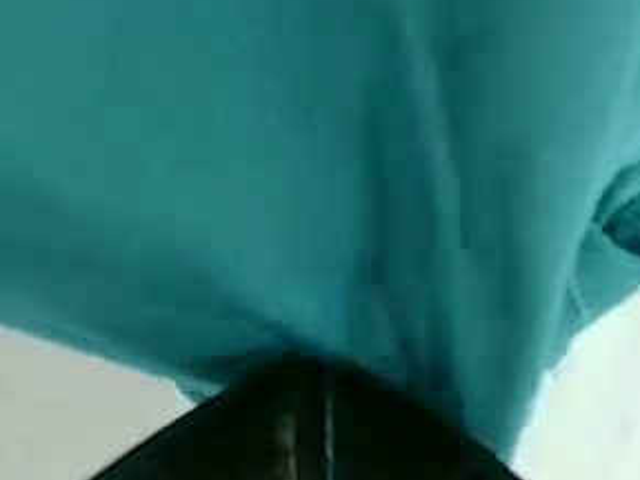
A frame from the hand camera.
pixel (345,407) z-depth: 0.12 metres.
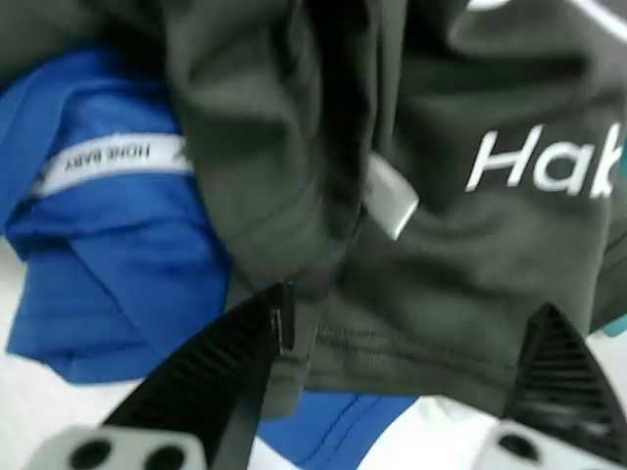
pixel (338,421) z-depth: 0.17 metres.
